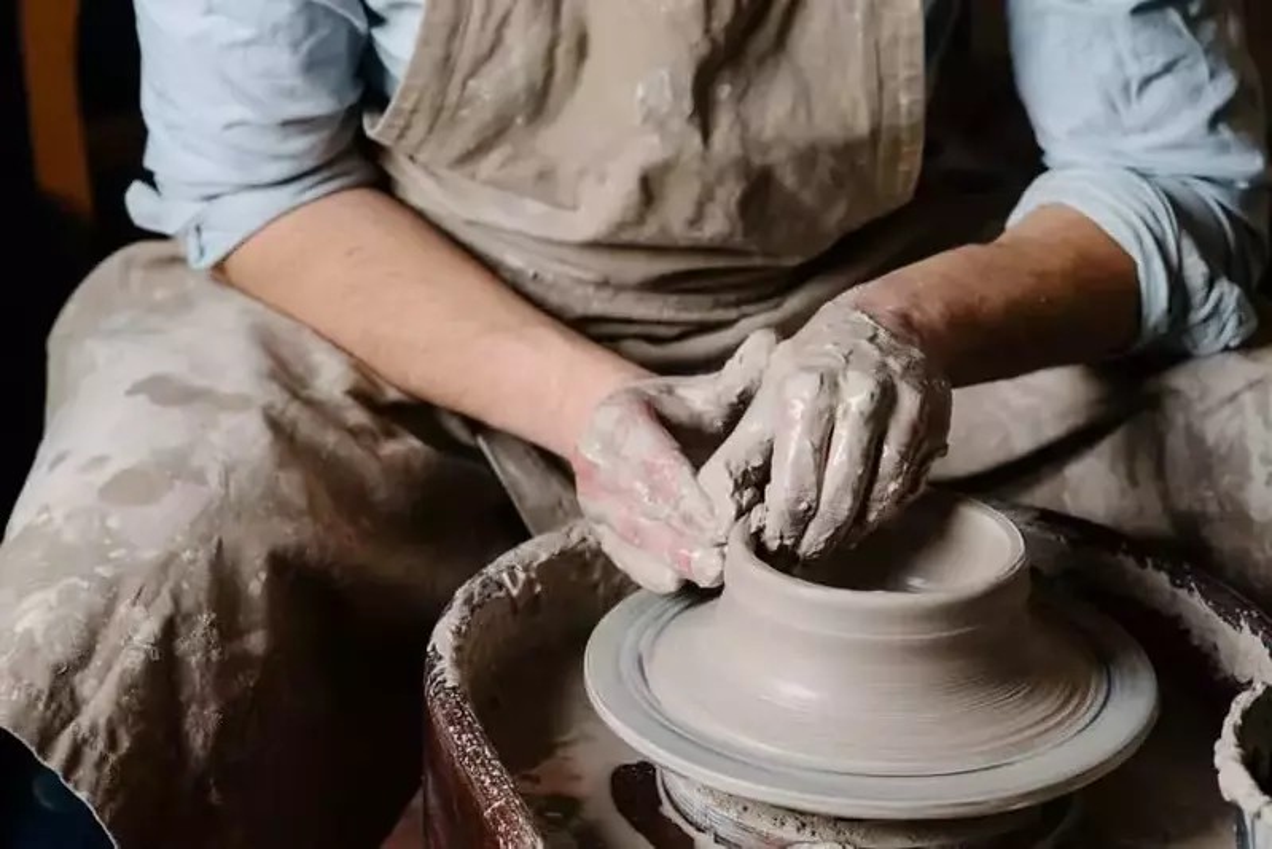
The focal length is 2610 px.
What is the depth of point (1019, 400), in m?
1.71
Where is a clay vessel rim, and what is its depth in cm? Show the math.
Location: (877, 598)
Edge pixels: (725, 582), (1024, 566)
Size in the image = sqrt((1024 - 725)^2 + (582 - 566)^2) = 299 px
Actual size ≈ 15.5 cm
Distance from the camera = focal length * actual size / size in the image = 2610 * 15.5 / 299 = 135.3 cm
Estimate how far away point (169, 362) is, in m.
1.63
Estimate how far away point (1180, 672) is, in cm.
154.9
